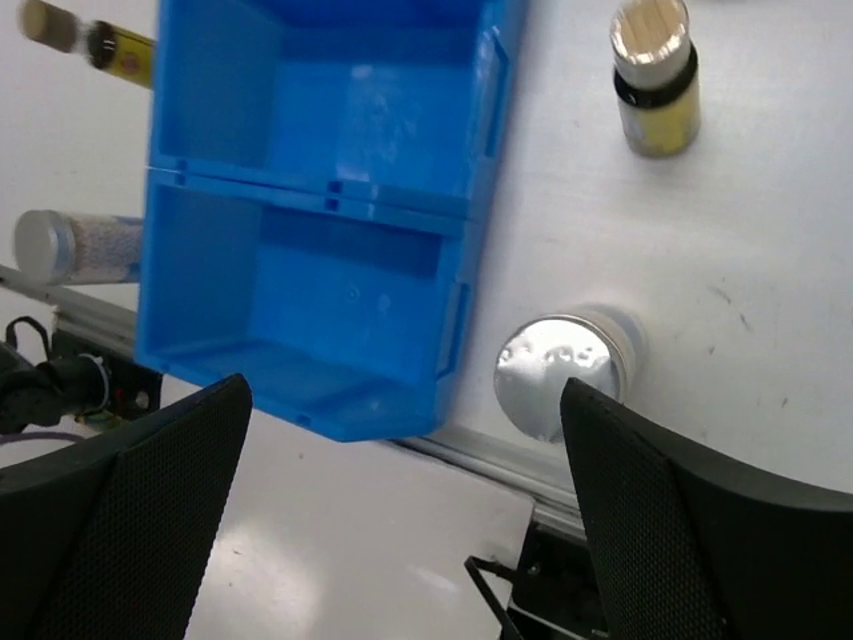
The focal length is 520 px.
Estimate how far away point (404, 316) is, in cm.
42.8
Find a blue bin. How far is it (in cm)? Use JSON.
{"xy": [351, 99], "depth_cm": 43.0}
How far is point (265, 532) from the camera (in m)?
0.52
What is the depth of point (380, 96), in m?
0.42
